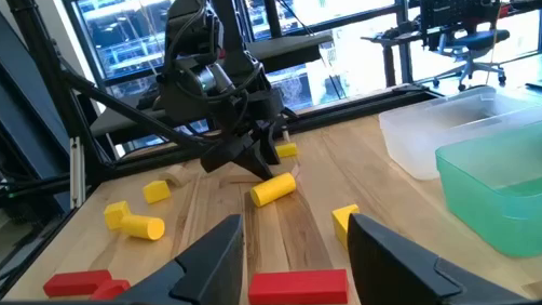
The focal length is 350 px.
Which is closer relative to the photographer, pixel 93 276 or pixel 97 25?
pixel 93 276

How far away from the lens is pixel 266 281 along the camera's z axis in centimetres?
32.7

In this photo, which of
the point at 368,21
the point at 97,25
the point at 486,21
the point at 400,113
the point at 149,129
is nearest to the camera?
the point at 400,113

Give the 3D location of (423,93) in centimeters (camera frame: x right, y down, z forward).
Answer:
(32.4, -12.4, 75.4)

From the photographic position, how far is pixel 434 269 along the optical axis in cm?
6.9

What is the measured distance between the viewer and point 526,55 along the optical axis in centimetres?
330.7

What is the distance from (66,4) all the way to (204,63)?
3.210 meters

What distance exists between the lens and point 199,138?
76.4cm

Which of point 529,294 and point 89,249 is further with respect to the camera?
point 89,249

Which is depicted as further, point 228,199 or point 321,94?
point 321,94

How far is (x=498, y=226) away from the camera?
0.302 m

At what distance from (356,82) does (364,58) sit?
0.228 metres

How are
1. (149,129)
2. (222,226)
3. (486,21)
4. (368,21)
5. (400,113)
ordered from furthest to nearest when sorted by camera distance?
(368,21) → (486,21) → (149,129) → (400,113) → (222,226)

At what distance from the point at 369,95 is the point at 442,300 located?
81.3cm

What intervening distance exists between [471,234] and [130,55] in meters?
3.335

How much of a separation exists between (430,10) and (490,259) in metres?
2.308

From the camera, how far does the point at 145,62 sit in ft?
10.551

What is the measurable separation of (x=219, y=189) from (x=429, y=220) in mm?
323

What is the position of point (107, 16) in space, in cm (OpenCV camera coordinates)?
(-142.0, -117.4, 307.4)

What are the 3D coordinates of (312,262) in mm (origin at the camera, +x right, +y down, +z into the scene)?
(43, 114, 359)

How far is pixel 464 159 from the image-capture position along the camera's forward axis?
1.293 ft

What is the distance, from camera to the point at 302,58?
113.2 cm

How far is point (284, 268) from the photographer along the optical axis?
1.179ft
